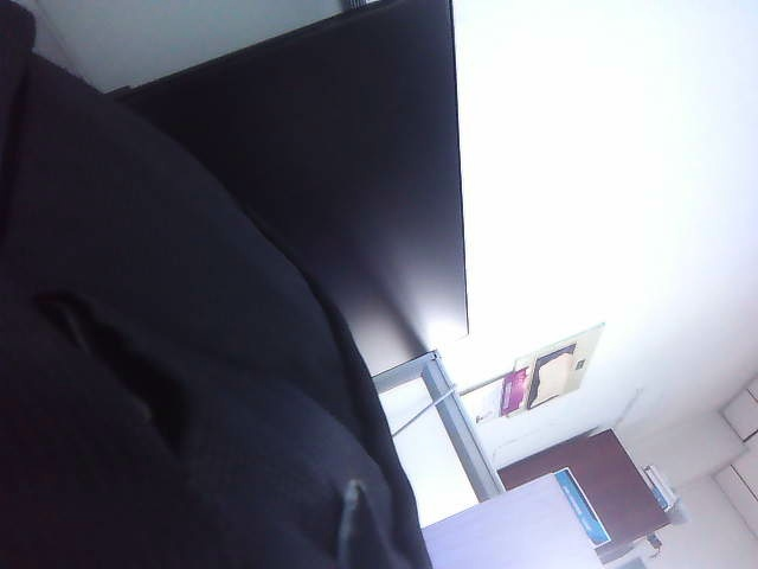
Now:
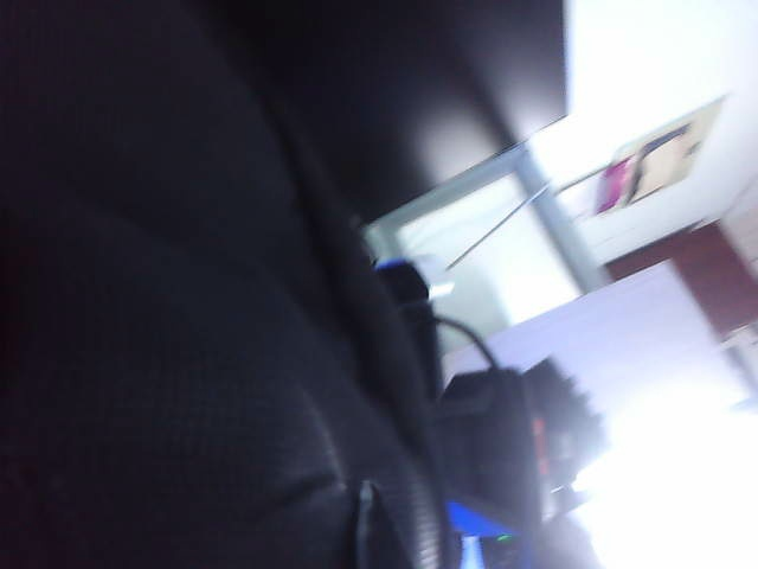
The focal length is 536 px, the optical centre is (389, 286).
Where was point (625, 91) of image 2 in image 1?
[519, 314]
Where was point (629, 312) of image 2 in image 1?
[522, 522]
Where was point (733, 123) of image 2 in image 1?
[612, 346]
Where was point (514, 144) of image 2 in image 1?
[423, 352]
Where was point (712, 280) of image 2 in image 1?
[610, 487]
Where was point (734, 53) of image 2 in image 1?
[605, 292]
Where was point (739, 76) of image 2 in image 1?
[612, 309]
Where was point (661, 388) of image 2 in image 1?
out of view
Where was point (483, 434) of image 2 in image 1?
out of view
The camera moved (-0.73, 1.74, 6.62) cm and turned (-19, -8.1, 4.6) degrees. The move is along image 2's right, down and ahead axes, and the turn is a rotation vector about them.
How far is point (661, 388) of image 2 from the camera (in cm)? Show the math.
Same point in image 1: out of view, so can't triangulate
Depth by eye ~ 68.2 cm
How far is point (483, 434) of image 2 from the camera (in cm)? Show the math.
Same point in image 1: out of view, so can't triangulate
Depth by eye ~ 20.7 cm
